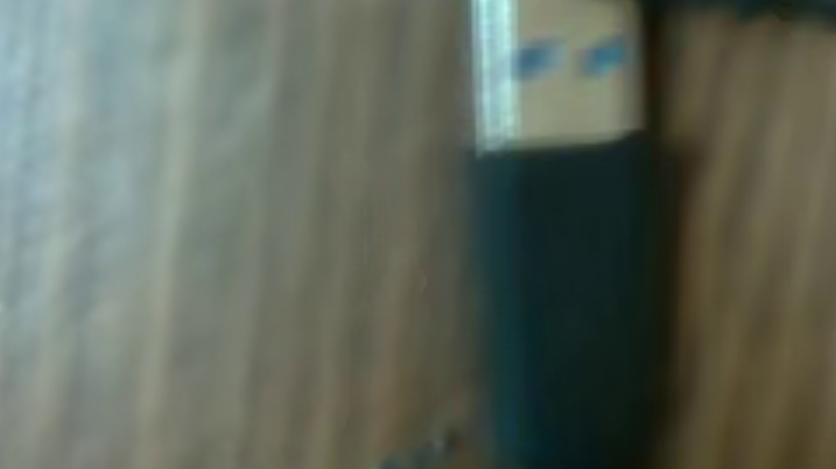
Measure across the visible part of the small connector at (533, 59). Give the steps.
True span ≈ 1.4 cm
Edge pixels: (475, 61), (639, 57)
Span in the image = √((639 − 475)² + (61 − 57)²) = 164 px
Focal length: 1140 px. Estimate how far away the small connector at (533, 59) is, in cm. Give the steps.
Distance from the camera = focal length × true span / span in the image = 1140 × 1.4 / 164 = 9.7 cm
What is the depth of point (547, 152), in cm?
9.1
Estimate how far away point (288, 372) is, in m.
0.10
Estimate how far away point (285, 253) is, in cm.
9.7
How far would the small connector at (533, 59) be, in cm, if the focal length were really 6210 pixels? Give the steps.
Distance from the camera = focal length × true span / span in the image = 6210 × 1.4 / 164 = 53.0 cm
